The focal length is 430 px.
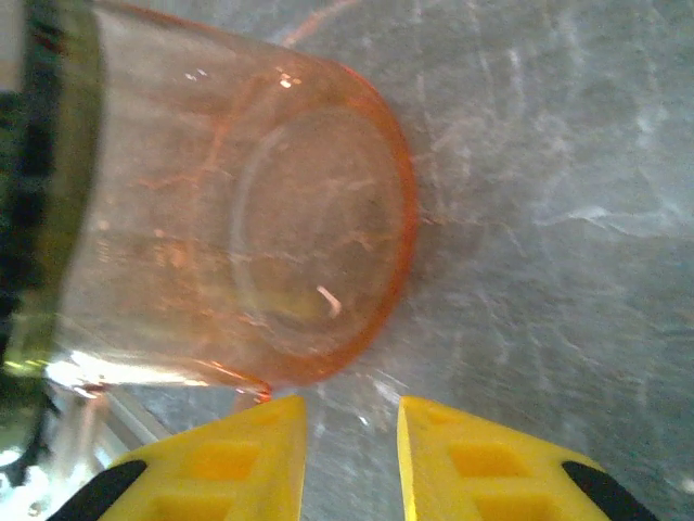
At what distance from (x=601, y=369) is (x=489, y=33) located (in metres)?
0.088

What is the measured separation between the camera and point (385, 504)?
0.121 metres

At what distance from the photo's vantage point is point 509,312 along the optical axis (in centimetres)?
10.4

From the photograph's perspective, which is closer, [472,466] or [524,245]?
[472,466]

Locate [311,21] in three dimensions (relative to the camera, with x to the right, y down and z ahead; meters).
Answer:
(-0.015, -0.087, 0.155)

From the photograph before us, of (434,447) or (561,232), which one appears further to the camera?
(561,232)

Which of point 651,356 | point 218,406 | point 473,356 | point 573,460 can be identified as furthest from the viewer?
point 218,406

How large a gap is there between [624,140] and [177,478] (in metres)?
0.106

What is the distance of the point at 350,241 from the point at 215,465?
0.253 ft

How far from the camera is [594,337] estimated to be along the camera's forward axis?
0.092 metres

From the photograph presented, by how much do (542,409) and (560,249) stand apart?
3.7 cm

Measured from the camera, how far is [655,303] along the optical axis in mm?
86

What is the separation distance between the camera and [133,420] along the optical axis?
21.7 cm

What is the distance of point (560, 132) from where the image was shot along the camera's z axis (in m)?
0.099

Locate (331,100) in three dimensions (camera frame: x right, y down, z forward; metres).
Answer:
(-0.007, -0.052, 0.140)

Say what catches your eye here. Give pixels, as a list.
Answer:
- orange glass cup [271,217]

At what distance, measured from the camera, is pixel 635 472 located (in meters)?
0.085

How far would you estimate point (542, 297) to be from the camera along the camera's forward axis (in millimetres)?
99
